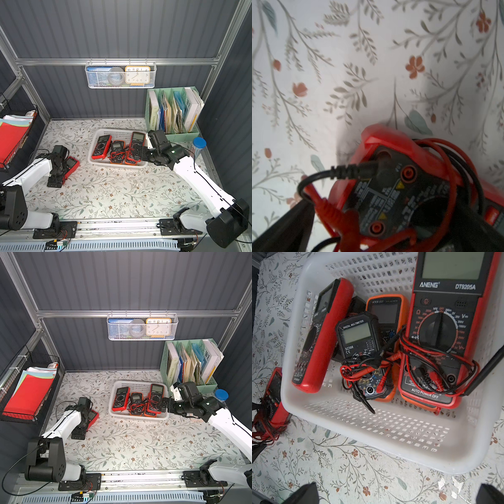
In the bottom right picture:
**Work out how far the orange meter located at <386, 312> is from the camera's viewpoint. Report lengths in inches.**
12.0 inches.

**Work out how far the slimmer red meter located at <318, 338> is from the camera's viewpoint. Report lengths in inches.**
11.0 inches.

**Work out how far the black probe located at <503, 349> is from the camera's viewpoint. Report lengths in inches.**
5.9 inches.

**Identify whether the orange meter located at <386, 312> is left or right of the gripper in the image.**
Left.

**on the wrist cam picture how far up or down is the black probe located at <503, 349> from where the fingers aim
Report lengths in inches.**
Up: 2.2 inches.

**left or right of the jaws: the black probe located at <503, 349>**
Right.

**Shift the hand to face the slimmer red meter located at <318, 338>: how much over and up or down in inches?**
Left: 5.3 inches / up: 1.6 inches.

